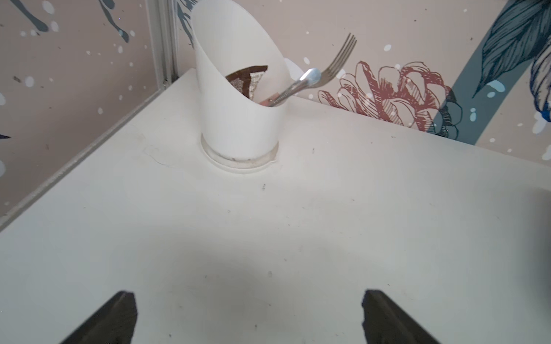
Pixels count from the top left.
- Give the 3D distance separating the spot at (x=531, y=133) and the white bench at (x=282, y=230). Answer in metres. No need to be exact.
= 0.50
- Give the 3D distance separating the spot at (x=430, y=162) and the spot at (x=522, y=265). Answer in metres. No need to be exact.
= 0.17
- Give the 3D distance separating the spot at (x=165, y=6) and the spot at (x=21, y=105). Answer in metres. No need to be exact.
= 0.29
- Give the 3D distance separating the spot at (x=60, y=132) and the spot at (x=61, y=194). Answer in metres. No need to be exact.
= 0.12
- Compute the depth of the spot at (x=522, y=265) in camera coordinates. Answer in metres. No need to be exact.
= 0.33
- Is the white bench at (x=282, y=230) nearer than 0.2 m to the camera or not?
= no
